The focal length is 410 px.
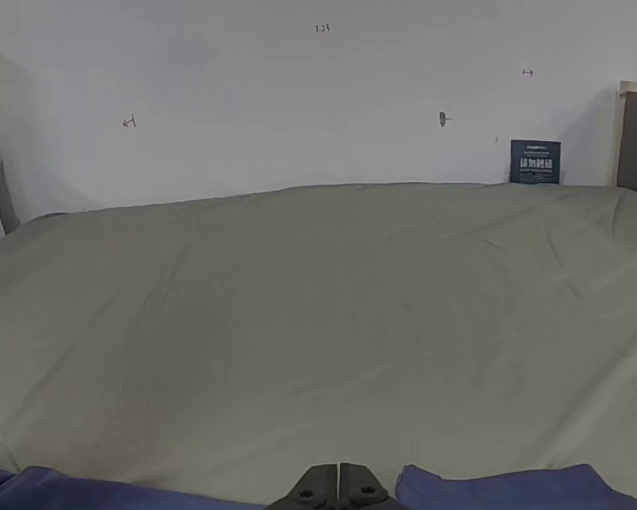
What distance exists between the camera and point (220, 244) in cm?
78.6

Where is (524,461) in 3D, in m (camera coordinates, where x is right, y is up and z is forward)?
(0.174, -0.172, 0.285)

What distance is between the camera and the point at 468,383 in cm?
38.2

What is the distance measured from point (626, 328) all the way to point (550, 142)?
0.912 metres

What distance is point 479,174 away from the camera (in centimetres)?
119.7

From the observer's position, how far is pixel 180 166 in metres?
1.258

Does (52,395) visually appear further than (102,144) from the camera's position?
No

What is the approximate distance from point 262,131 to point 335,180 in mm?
267

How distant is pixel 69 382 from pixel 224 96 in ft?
3.183

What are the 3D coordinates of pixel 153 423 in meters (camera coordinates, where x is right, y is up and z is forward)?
(-0.169, -0.165, 0.366)

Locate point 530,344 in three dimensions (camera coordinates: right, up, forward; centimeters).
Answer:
(24.6, -10.1, 42.4)

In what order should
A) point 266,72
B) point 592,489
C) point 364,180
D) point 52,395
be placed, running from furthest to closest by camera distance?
point 364,180 → point 266,72 → point 52,395 → point 592,489

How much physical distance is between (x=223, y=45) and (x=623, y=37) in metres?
1.261

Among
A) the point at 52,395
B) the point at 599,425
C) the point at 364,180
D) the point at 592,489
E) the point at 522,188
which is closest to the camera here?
the point at 592,489

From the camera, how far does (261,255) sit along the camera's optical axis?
721 millimetres

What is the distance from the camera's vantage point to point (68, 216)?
46.76 inches

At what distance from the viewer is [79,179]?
1293mm

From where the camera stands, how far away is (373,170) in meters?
1.221

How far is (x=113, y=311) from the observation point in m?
0.579

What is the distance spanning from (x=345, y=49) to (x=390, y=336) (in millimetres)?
928

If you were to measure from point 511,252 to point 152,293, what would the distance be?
0.602 m

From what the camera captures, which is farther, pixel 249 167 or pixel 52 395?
pixel 249 167

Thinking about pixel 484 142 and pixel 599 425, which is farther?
pixel 484 142
